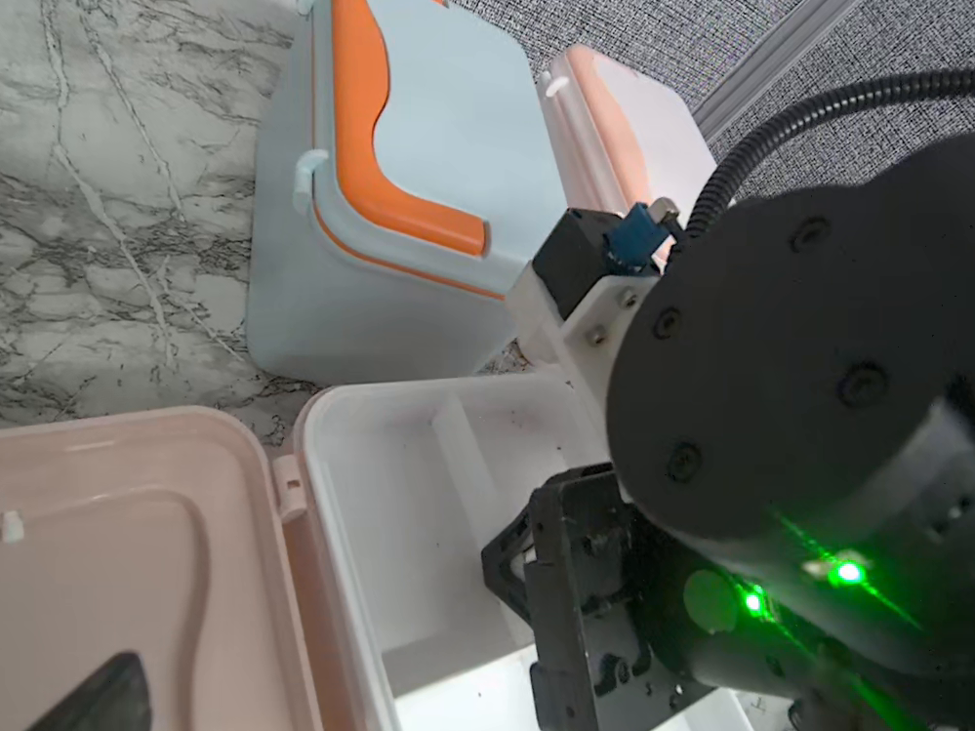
Q: left or right of the gripper, the lid located at <438, 196>? Tell me briefly.
A: Hmm, left.
Q: I want to know how far the lid located at <438, 196> is from the camera. [cm] Tell me briefly.
A: 32.1 centimeters or so.
